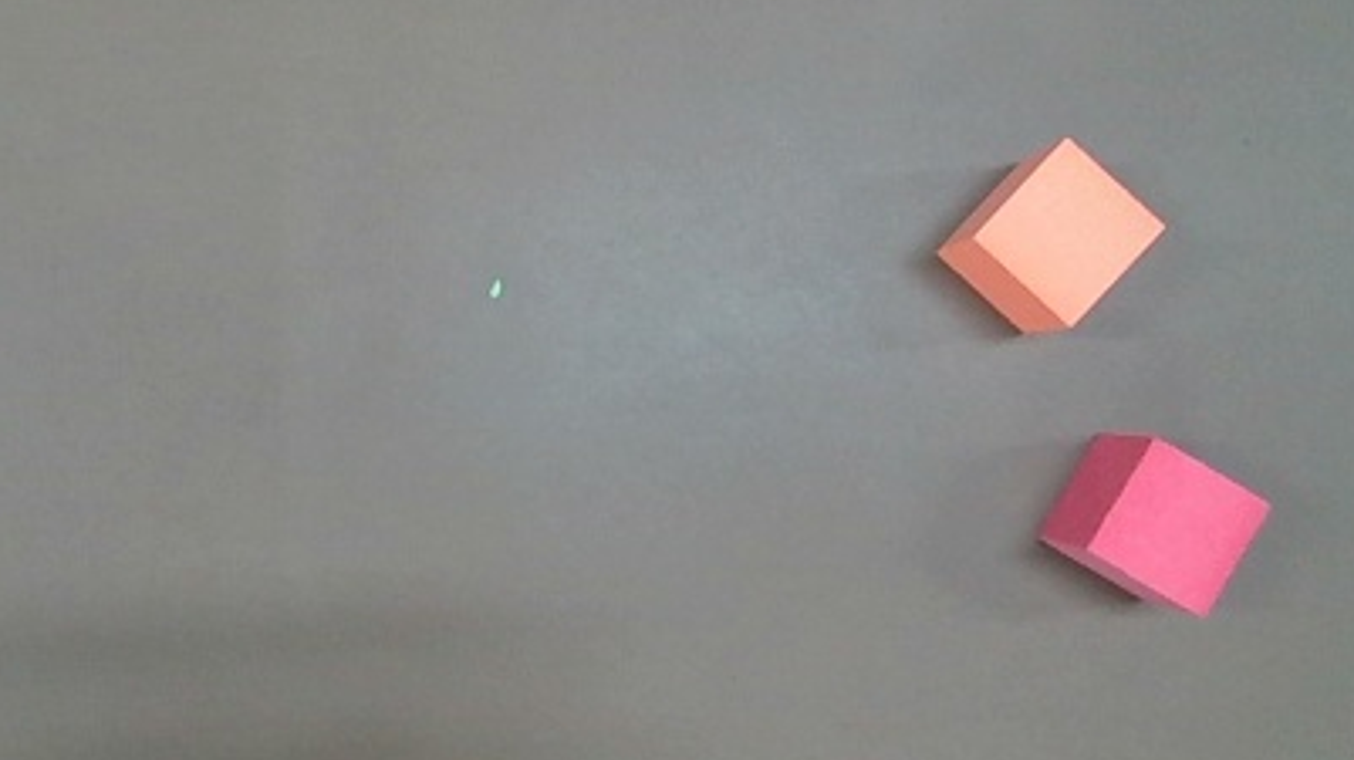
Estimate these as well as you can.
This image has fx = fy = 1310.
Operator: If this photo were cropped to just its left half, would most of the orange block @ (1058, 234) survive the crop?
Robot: No
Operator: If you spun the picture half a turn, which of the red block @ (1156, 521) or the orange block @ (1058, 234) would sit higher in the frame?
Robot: The red block
